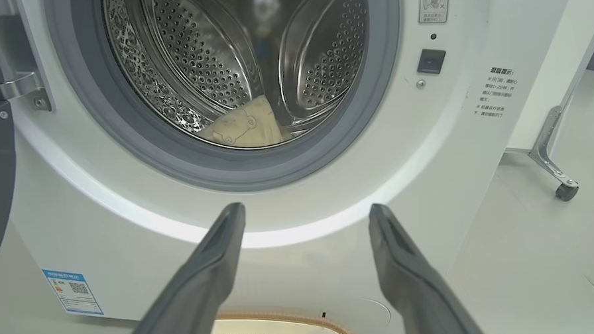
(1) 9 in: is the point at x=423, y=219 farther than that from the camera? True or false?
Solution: true
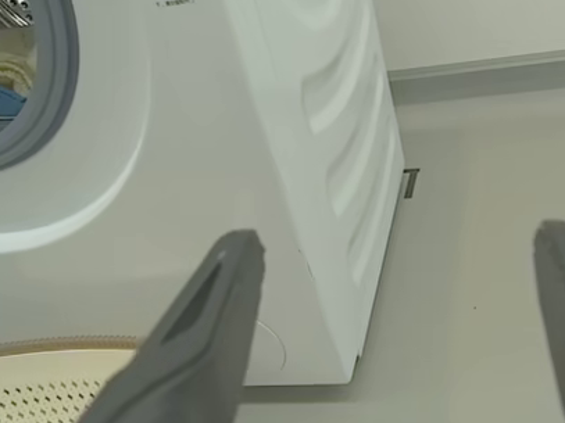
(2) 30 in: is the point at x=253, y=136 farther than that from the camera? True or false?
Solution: false
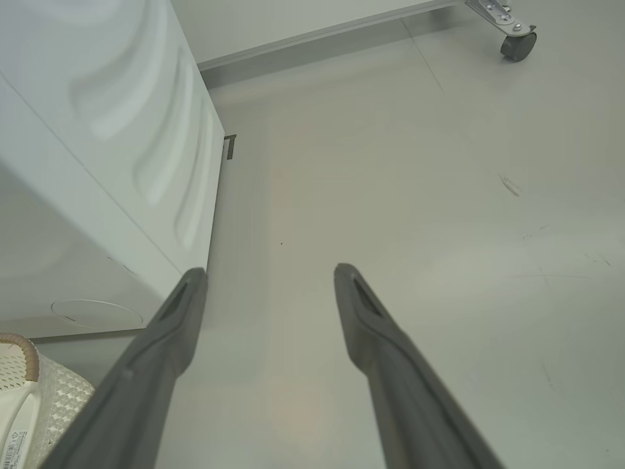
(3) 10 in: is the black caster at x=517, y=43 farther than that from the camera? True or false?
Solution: true
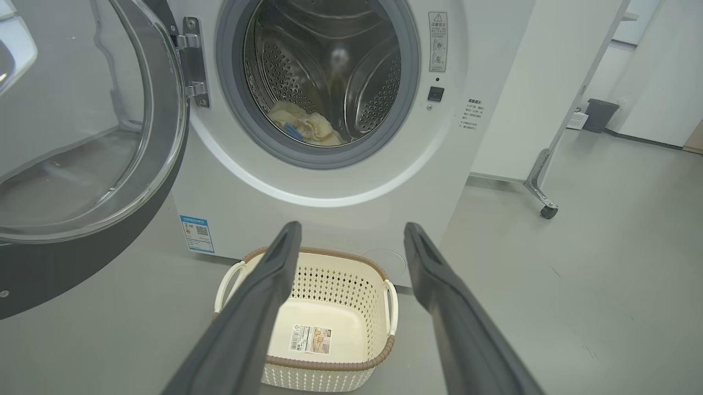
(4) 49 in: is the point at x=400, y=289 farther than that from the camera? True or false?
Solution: false
